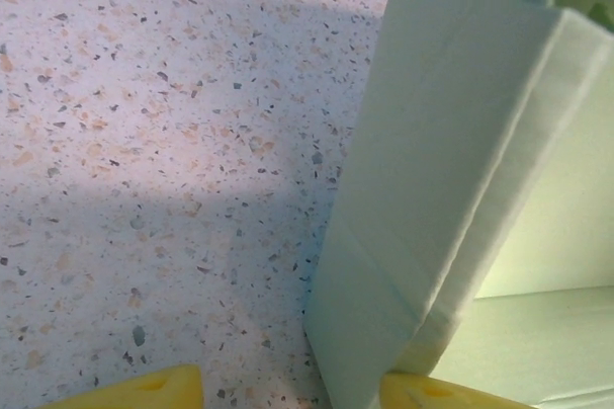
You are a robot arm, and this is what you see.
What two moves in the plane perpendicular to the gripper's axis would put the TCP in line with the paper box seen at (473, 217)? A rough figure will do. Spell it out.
three centimetres right, then five centimetres up
